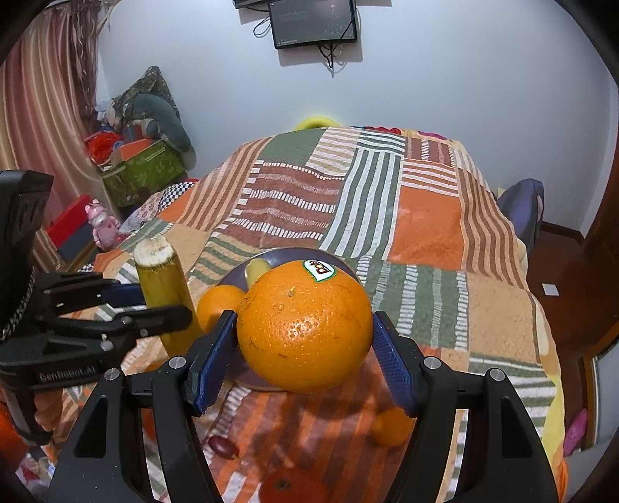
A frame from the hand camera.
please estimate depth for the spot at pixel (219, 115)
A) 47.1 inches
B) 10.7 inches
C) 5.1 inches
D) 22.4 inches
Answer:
A
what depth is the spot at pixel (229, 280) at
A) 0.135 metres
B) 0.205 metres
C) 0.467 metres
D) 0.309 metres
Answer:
D
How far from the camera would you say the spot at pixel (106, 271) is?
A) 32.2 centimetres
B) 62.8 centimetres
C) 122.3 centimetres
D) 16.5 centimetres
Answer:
A
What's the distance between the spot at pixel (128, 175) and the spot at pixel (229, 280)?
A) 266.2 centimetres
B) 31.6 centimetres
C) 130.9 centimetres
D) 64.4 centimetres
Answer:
C
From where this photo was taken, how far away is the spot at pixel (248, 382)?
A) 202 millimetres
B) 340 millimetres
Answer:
A
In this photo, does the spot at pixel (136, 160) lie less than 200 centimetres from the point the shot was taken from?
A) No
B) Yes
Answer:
B
